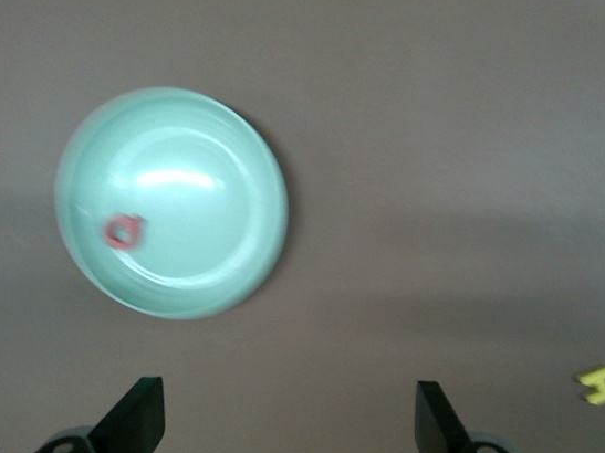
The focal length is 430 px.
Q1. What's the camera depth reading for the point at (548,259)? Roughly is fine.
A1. I'd say 39cm.

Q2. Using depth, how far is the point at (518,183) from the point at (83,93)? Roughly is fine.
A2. Estimated: 41cm.

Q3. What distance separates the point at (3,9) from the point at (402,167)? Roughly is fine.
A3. Approximately 39cm.

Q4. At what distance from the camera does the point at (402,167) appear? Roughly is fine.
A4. Estimated at 39cm.

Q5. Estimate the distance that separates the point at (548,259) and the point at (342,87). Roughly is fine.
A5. I'd say 25cm.

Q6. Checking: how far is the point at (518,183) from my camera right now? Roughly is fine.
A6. About 39cm.

